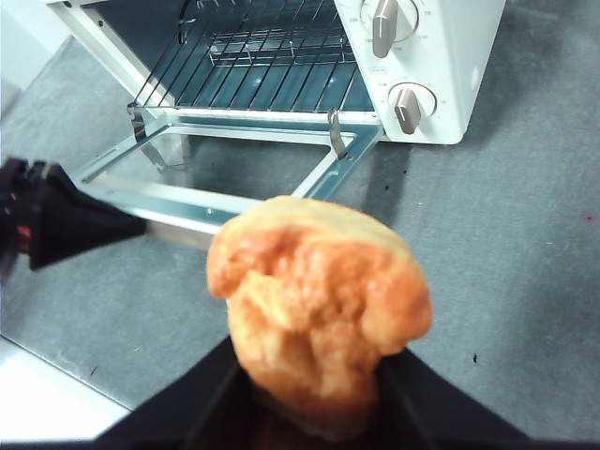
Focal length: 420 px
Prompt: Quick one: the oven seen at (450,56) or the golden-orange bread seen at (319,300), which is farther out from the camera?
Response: The oven

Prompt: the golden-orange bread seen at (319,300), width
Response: 43 millimetres

